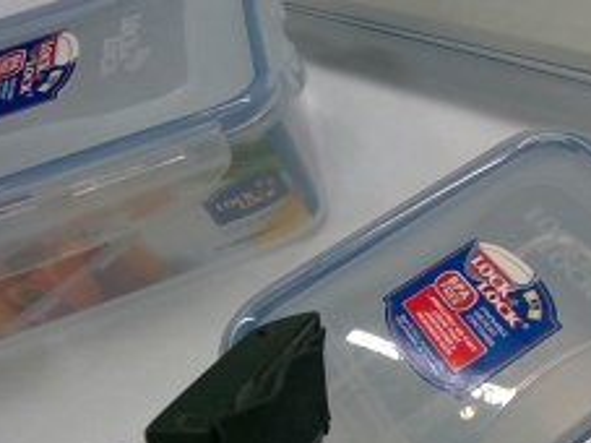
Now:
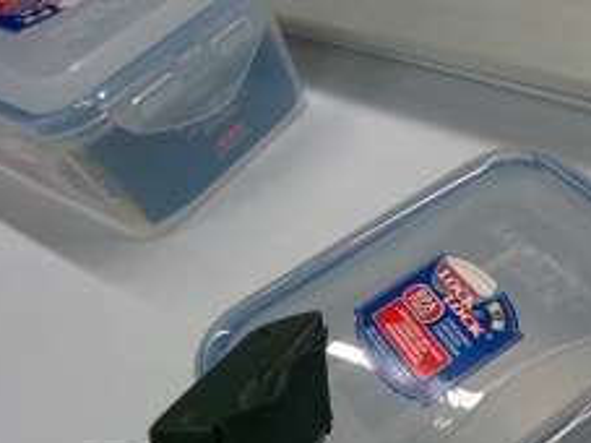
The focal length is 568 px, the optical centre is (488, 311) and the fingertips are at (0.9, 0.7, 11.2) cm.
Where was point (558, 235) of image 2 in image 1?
out of view
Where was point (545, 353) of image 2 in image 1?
[584, 344]
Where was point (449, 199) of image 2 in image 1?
[479, 182]
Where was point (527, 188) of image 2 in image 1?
[562, 171]
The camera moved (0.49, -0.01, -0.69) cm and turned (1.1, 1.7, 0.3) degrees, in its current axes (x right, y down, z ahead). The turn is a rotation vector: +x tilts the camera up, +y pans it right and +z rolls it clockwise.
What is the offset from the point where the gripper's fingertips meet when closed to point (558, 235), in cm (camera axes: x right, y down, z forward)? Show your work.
Same point in image 1: out of view, so can't triangulate
Estimated depth ≈ 16.3 cm
Right of the camera = (x − centre x) × depth ÷ focal length = (558 − 488) × 16.3 ÷ 568 = 2.0 cm
Down from the camera = (y − centre y) × depth ÷ focal length = (235 − 311) × 16.3 ÷ 568 = -2.2 cm
From the fingertips = (right, down, depth) − fingertips = (2.0, -2.2, 16.3) − (0.9, 0.7, 11.2) = (1.1, -2.9, 5.1) cm
Would closing now pinch that exact spot? no
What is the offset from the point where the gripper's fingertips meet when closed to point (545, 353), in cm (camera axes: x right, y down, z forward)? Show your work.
Same point in image 1: (584, 344)
Lens distortion: small
With the camera's turn undone = (584, 344) rotated by (-1.1, -1.7, -0.3) degrees = (567, 354)
Shift in x = 567 − 545 = 22 px
Pixels from centre = 567 − 488 = 79 px
Depth = (focal length × move right − pixels from centre × move ahead) ÷ shift = (568 × 0.49 − 79 × (-0.69)) ÷ 22 = (278.32 − (-54.51)) ÷ 22 = 332.83 ÷ 22 = 15.1 cm
Right of the camera = (x − centre x) × depth ÷ focal length = (545 − 488) × 15.1 ÷ 568 = 1.5 cm
Down from the camera = (y − centre y) × depth ÷ focal length = (353 − 311) × 15.1 ÷ 568 = 1.1 cm
From the fingertips = (right, down, depth) − fingertips = (1.5, 1.1, 15.1) − (0.9, 0.7, 11.2) = (0.6, 0.4, 3.9) cm
Would closing now pinch that exact spot? no
